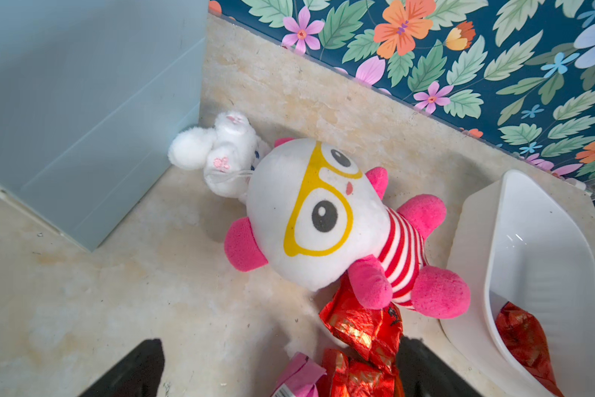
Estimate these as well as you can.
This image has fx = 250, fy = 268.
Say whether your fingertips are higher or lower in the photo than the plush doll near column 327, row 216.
Lower
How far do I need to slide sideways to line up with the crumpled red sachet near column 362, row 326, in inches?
Right 2.6 in
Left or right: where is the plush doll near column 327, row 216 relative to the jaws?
Right
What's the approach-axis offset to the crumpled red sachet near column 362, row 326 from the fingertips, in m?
Roughly 0.088 m
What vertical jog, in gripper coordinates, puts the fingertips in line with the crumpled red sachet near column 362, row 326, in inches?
Down 3.7 in
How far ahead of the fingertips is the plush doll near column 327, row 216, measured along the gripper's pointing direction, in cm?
Roughly 9.6 cm
